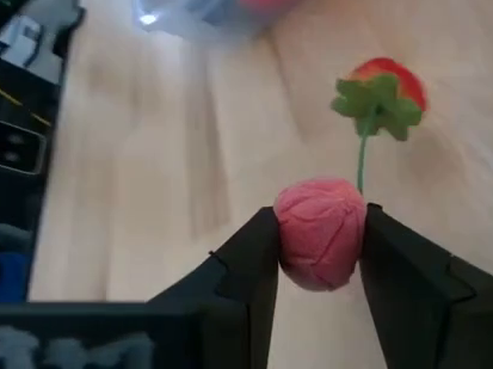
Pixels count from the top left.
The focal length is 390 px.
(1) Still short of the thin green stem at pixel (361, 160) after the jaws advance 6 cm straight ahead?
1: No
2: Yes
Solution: 1: No
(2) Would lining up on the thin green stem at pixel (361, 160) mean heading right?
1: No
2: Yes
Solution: 2: Yes
